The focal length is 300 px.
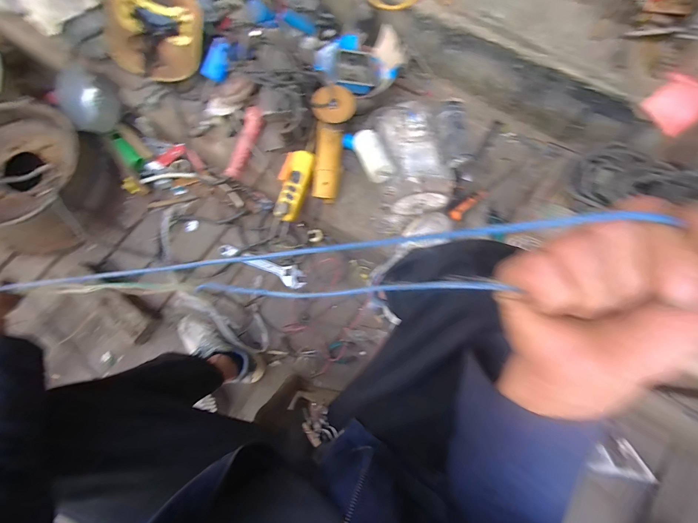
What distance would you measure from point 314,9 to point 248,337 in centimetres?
95.1

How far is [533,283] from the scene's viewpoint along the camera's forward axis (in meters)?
0.16

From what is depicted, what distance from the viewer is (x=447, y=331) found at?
309mm

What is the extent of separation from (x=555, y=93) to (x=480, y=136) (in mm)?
190

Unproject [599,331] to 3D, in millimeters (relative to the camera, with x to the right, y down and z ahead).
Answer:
(131, 37, 155)

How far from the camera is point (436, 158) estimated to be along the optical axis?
63.4 centimetres

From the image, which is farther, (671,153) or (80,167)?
(80,167)

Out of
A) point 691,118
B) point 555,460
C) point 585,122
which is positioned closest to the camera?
point 555,460

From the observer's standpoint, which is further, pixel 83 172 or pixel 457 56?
pixel 83 172

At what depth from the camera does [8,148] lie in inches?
37.87

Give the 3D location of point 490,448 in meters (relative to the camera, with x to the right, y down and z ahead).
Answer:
(0.115, 0.153, 0.241)

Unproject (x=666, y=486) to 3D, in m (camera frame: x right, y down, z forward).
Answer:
(0.874, 0.621, 0.813)

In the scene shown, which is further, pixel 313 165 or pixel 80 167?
pixel 80 167

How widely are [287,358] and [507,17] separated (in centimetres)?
107.1

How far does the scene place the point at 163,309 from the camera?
928mm

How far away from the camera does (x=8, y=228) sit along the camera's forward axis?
2.968 feet

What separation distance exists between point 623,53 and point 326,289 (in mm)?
913

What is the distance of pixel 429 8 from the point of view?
0.74 metres

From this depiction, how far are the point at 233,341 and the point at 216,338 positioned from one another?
4.7cm

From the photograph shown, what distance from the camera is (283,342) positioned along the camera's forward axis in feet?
2.89

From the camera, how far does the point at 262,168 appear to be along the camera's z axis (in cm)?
83.3

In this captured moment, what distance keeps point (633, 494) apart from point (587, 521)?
0.469 ft

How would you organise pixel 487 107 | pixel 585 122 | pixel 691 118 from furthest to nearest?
1. pixel 487 107
2. pixel 585 122
3. pixel 691 118
